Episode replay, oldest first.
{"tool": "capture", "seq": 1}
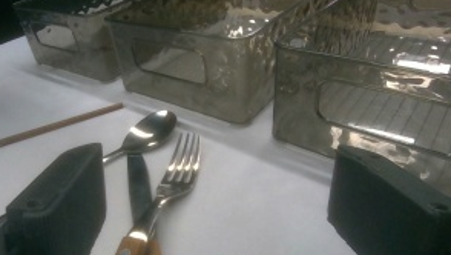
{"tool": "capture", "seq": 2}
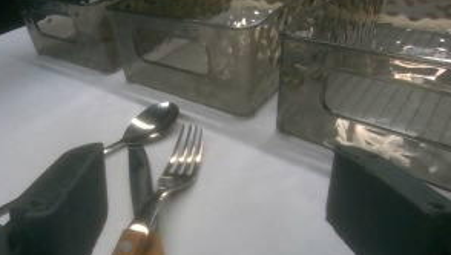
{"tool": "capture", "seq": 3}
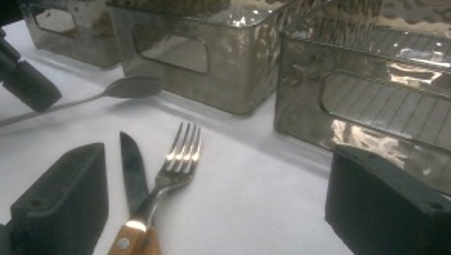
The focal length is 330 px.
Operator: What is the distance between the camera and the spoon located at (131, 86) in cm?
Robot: 31.2 cm
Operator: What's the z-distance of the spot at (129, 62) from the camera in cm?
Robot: 32.3 cm
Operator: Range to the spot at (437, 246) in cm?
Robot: 7.1 cm
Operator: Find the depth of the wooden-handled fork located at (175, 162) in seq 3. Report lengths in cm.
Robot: 23.8 cm
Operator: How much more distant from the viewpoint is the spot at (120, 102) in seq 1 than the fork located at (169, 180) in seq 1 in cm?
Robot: 10.0 cm
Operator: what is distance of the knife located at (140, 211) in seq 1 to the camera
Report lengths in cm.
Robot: 20.7 cm
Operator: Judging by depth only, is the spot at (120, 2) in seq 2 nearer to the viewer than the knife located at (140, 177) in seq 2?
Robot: nope
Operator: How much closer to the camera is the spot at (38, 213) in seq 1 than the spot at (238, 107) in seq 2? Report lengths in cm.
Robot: 21.3 cm
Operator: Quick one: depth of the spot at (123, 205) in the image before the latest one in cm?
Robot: 20.8 cm
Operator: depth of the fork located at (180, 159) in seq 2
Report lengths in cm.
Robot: 24.1 cm
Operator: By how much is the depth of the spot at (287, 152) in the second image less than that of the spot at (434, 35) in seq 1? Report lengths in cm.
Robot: 16.4 cm
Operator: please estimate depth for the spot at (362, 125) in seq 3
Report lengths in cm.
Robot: 21.7 cm
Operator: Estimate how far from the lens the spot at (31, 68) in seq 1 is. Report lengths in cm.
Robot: 41.3 cm
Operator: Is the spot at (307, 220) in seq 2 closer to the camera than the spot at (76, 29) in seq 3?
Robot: yep
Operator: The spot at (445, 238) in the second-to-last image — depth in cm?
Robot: 7.1 cm
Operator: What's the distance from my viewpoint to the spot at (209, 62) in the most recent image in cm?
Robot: 26.4 cm
